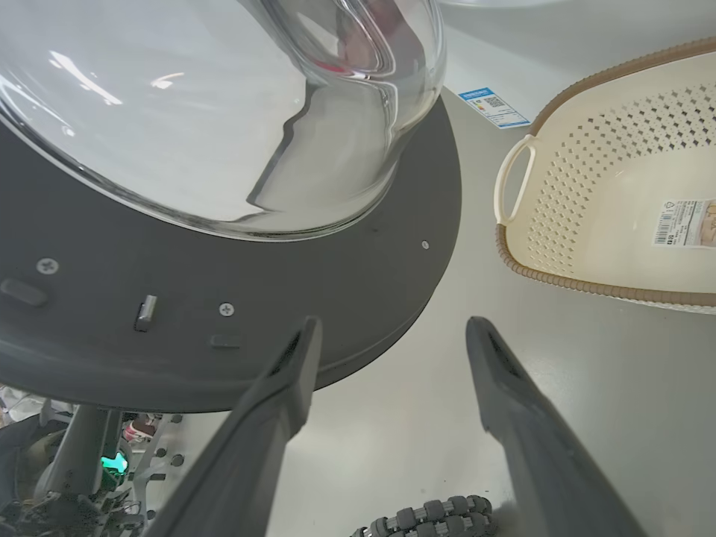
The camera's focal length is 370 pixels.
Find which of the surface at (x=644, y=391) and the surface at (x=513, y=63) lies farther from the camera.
The surface at (x=513, y=63).

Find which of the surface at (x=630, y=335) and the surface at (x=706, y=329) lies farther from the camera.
The surface at (x=630, y=335).

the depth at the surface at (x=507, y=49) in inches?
17.1 in.

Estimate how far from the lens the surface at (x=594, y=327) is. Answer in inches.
18.3 in.

